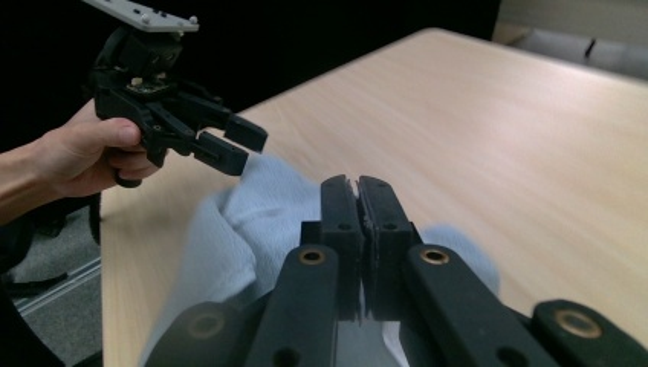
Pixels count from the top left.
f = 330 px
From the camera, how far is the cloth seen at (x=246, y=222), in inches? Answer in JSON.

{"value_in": 11.9}

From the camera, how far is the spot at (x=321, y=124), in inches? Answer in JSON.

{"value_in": 16.6}

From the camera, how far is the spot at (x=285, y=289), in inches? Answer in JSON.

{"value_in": 2.3}

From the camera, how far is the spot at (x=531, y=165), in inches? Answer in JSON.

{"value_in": 11.7}

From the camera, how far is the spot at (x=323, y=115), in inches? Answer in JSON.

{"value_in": 17.2}

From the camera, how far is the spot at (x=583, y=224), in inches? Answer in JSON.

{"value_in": 9.7}

